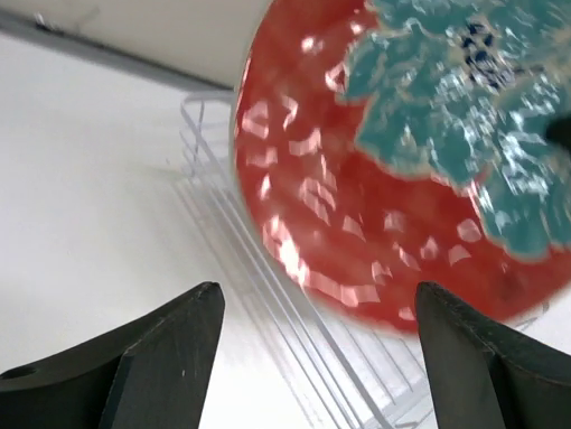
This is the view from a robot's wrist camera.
From the fingertips, the distance to the dish rack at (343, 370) comes to 365 mm.
Centering the tool tip on the red-teal plate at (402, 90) calls for a sideways translation of 42 mm right.
The approach-axis offset between the TCP and the red-teal plate is 125 mm.
